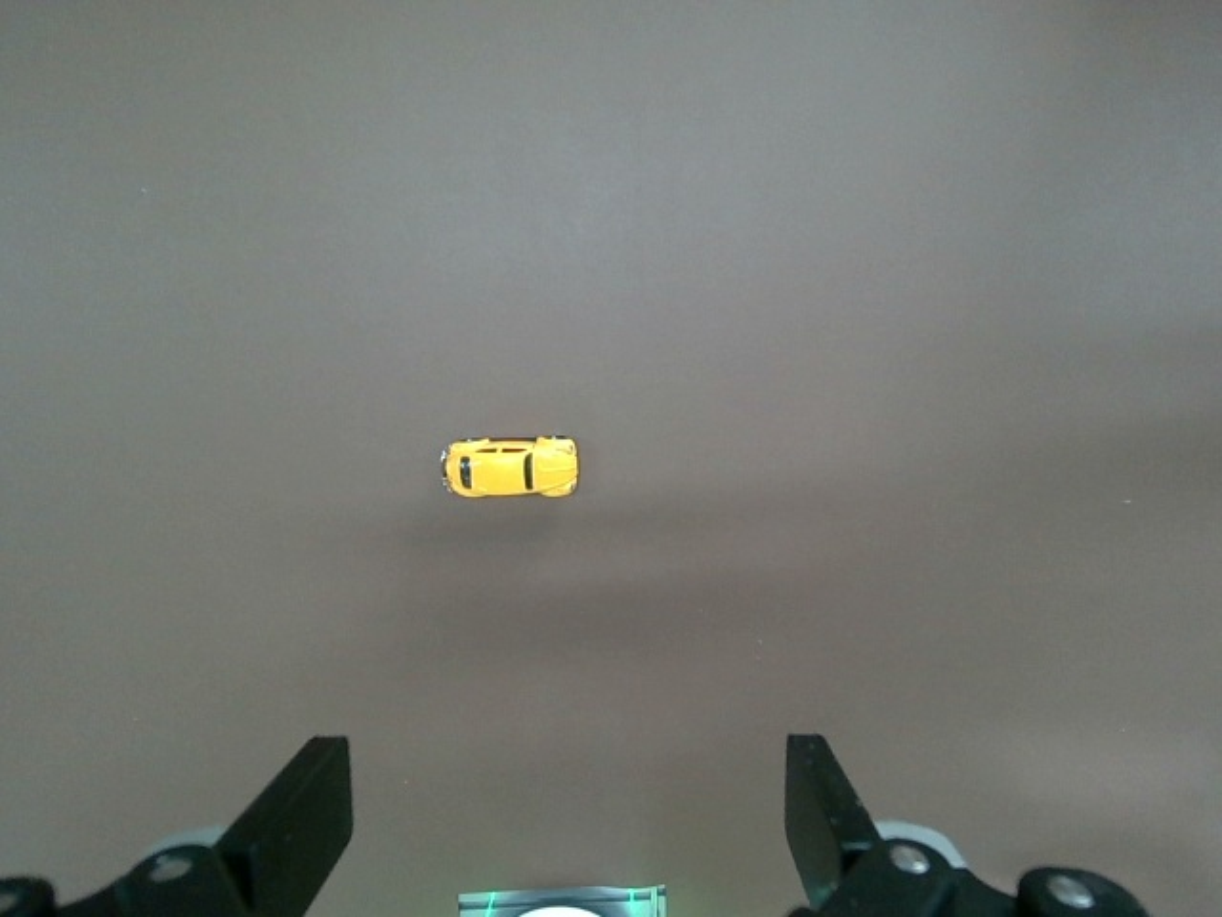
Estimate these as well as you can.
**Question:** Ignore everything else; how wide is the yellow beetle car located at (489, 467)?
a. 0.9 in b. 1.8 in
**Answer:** b

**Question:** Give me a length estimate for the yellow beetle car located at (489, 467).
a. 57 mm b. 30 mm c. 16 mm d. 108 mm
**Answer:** d

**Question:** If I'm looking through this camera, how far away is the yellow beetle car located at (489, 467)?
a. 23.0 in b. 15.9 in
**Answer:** a

